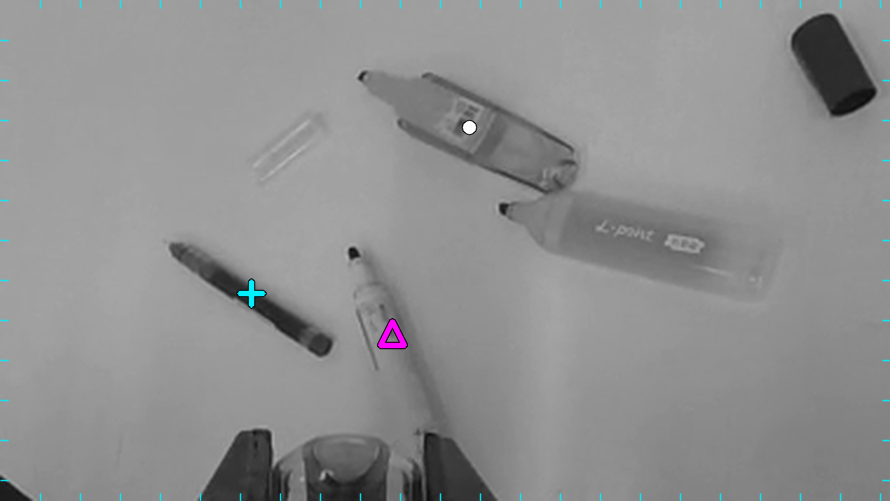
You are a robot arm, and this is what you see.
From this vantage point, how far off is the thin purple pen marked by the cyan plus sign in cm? 41.9
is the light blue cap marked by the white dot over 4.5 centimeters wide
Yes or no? no
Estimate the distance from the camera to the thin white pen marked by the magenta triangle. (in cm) 36.9
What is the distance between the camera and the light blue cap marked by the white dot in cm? 36.3
